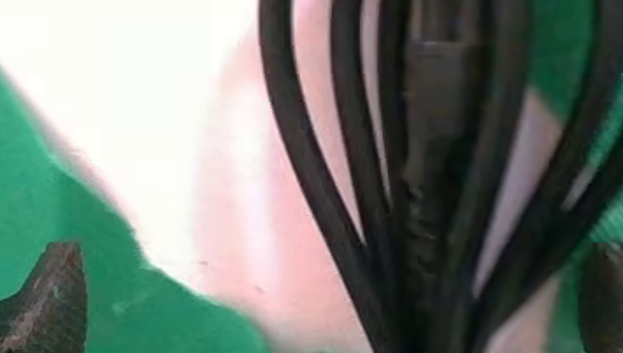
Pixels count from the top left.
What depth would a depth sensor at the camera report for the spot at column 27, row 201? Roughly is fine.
20 cm
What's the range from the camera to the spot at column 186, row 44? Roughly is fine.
18 cm
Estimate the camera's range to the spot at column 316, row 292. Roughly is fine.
19 cm
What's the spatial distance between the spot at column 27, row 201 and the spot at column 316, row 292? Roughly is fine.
8 cm
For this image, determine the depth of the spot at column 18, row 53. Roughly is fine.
19 cm
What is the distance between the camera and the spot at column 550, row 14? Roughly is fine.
16 cm
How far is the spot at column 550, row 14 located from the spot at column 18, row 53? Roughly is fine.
12 cm
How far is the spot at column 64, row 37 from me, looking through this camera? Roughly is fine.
18 cm
